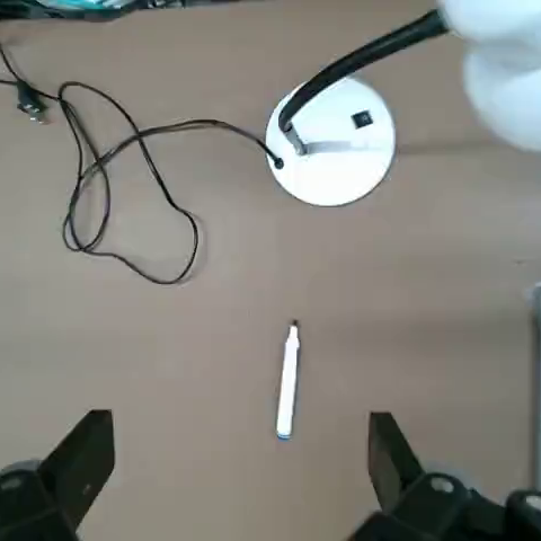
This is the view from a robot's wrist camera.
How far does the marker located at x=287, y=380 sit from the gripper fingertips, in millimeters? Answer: Roughly 350 millimeters.
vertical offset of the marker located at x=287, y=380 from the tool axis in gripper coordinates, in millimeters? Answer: 110 millimeters down.
